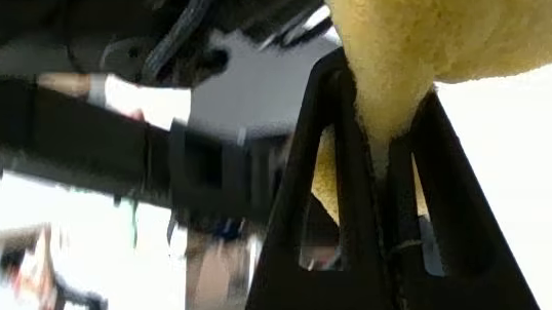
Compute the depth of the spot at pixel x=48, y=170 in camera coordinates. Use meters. 0.471 m from the camera.
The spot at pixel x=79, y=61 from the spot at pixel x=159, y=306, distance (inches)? roughly 51.9 in
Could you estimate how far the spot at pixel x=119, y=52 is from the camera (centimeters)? The spot at pixel x=119, y=52 sits about 34.3 cm away.
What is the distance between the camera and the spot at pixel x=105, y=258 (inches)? I'd say 67.0 in.
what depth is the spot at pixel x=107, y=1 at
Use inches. It's roughly 13.6 in from the lens.
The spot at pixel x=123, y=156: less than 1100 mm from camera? yes
